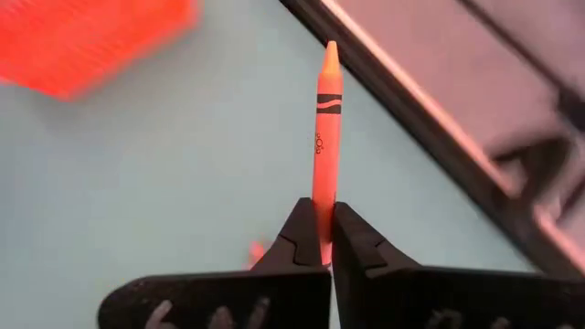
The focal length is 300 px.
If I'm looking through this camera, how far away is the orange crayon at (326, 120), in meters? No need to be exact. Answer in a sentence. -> From the viewpoint of this photo, the orange crayon at (326, 120) is 0.09 m away.
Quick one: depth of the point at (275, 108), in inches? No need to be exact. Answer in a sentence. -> Measured from the camera, the point at (275, 108) is 10 in away.
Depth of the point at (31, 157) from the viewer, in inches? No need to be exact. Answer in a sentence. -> The camera is separated from the point at (31, 157) by 8 in.
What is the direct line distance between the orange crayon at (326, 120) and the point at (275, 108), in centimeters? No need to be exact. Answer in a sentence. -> Measured point to point, the orange crayon at (326, 120) and the point at (275, 108) are 16 cm apart.
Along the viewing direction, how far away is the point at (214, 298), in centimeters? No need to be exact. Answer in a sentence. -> Seen from the camera, the point at (214, 298) lies at a depth of 4 cm.
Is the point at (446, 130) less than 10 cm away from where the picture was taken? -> no
